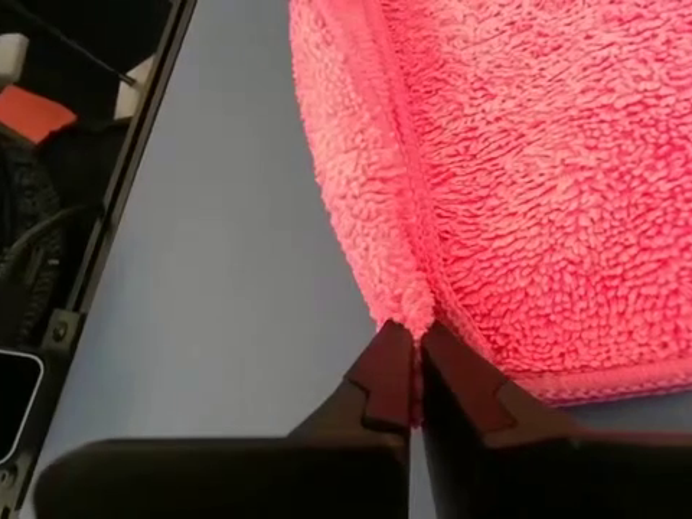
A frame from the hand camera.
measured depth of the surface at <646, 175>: 103 millimeters
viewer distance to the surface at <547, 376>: 103 millimeters
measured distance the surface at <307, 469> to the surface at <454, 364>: 51 millimeters
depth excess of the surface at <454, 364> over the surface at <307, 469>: 46 millimeters
